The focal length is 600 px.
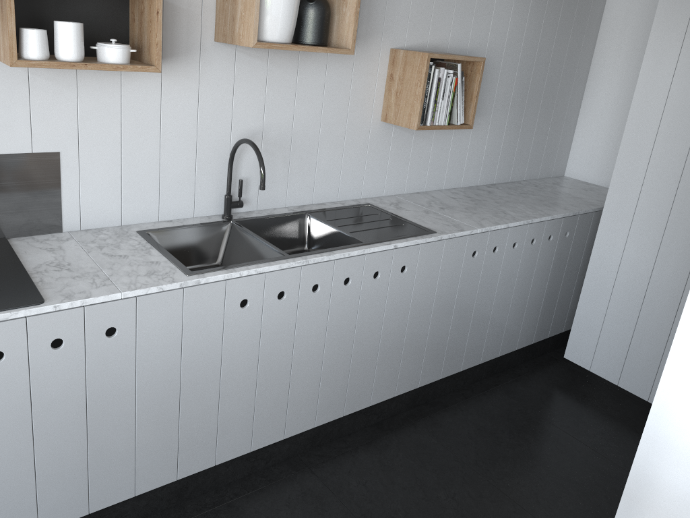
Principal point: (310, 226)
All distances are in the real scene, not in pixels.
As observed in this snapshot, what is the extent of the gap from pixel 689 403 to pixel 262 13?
5.90 feet

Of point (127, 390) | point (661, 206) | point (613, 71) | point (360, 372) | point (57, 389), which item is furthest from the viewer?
point (613, 71)

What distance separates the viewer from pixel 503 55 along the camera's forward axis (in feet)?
10.9

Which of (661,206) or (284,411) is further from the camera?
(661,206)

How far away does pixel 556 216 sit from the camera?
308cm

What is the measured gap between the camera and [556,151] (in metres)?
3.92

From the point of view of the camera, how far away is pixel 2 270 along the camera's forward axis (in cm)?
181

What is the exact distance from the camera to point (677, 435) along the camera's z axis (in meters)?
1.66

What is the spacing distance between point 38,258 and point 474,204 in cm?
212

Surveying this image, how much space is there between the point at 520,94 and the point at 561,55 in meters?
0.41

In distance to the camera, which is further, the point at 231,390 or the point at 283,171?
the point at 283,171

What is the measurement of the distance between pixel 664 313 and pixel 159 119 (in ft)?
8.06

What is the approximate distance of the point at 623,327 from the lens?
2.98 m

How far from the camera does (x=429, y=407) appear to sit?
2888mm

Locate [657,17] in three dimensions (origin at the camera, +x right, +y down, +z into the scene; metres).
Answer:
(1.57, -0.95, 2.70)

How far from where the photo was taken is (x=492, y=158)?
3.54 metres

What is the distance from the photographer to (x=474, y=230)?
2.69 m

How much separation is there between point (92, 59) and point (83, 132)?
27cm

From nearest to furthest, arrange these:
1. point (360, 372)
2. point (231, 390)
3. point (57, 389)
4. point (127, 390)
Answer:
point (57, 389)
point (127, 390)
point (231, 390)
point (360, 372)

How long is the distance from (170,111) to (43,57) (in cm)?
59

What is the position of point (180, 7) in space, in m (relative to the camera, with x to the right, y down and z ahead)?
(-0.47, -0.80, 2.17)

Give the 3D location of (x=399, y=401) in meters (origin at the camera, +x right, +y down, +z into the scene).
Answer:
(0.42, 0.82, 2.78)

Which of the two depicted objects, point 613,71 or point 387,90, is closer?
point 387,90
